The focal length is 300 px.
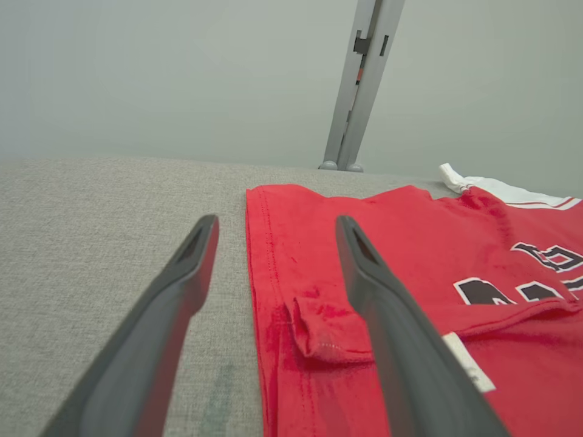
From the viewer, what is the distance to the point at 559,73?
1.966 ft

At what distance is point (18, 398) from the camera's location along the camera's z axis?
126mm

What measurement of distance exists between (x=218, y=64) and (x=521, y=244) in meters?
0.515

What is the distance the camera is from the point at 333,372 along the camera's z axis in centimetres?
15.4

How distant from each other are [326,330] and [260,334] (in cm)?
3.9

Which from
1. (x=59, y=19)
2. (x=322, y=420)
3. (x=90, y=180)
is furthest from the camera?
(x=59, y=19)

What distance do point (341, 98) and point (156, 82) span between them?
14.08 inches

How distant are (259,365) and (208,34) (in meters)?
0.531

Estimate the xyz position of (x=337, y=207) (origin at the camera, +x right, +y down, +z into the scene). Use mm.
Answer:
(43, -11, 281)

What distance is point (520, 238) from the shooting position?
26.3 centimetres

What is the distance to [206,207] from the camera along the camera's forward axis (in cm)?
25.7

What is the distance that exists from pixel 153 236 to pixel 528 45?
73.8 cm

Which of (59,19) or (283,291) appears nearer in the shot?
(283,291)

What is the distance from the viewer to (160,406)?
6.2cm

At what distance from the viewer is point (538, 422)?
15.1 centimetres

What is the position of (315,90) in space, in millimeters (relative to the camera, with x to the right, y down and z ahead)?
(48, -251, 570)

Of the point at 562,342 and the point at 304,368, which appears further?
the point at 562,342

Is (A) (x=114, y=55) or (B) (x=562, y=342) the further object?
(A) (x=114, y=55)

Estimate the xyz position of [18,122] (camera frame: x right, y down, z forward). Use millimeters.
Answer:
(-545, -192, 525)

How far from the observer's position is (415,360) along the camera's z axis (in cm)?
6.6

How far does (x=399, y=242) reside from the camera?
253 mm

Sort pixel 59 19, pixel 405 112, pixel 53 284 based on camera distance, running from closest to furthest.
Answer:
pixel 53 284
pixel 59 19
pixel 405 112

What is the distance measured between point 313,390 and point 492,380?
10.0 centimetres
